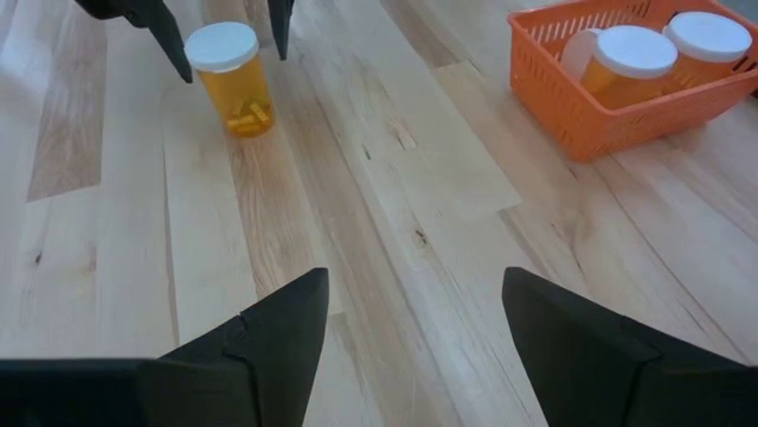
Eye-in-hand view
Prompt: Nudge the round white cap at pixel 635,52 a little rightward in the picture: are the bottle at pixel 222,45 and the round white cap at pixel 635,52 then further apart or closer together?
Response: further apart

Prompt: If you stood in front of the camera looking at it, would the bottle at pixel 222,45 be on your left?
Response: no

